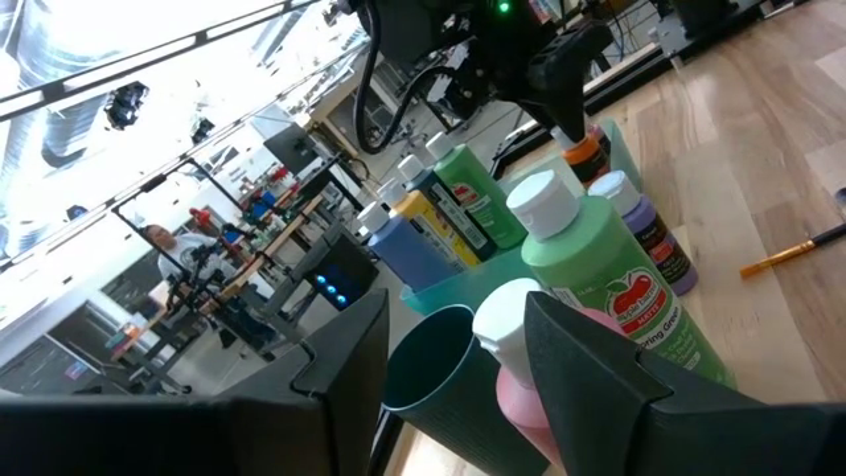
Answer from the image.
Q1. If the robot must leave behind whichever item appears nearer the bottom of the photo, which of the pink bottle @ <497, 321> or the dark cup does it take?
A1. the pink bottle

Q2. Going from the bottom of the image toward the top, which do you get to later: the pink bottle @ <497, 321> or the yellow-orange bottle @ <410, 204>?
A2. the yellow-orange bottle

